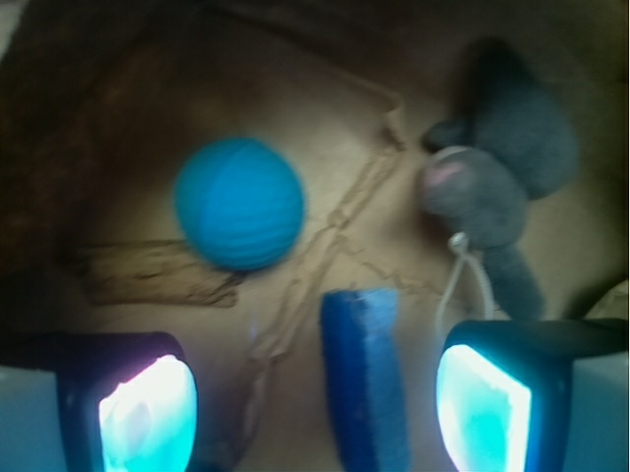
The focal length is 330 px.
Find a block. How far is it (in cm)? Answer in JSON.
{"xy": [365, 379], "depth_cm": 11.2}
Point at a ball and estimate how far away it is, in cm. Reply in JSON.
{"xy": [240, 204], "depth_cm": 10.9}
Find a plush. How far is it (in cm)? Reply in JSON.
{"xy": [498, 187], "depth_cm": 11.4}
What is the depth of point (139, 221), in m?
0.128
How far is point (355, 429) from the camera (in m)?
0.114
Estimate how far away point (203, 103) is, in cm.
13.2
